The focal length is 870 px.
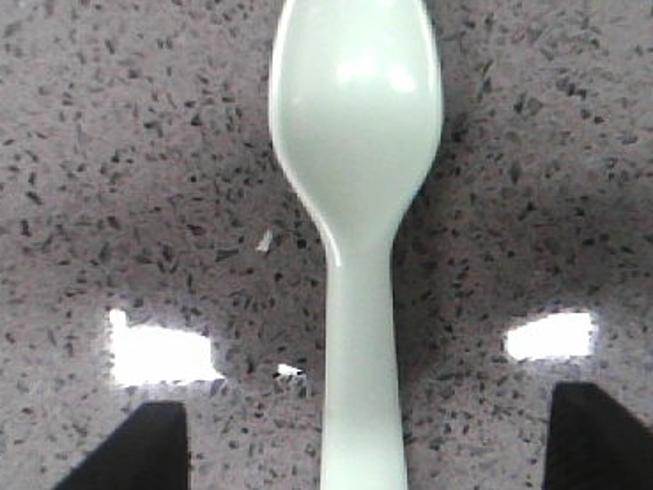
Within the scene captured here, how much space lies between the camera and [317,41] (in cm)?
17.6

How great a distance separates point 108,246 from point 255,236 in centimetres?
3.2

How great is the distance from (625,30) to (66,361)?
13.9 cm

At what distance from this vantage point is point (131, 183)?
191mm

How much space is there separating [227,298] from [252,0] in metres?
0.064

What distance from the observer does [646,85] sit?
0.181 meters

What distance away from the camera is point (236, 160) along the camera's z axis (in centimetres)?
18.9

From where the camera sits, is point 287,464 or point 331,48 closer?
point 331,48

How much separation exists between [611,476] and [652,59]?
0.113m

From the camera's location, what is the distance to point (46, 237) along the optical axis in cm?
19.4

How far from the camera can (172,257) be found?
0.193 m

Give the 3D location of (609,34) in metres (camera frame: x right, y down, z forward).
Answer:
(0.059, -0.044, 0.180)

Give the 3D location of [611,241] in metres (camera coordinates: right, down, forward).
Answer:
(0.061, -0.001, 0.186)

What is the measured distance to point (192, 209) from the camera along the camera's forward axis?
0.191 metres

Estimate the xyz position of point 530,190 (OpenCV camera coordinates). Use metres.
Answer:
(0.043, -0.012, 0.186)

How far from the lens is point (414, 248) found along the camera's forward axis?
188 mm

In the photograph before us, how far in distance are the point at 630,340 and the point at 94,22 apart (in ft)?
0.436

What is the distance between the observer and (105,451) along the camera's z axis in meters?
0.100

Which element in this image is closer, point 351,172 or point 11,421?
point 351,172

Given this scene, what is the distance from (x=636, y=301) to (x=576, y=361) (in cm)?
1.8

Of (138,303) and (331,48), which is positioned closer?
(331,48)
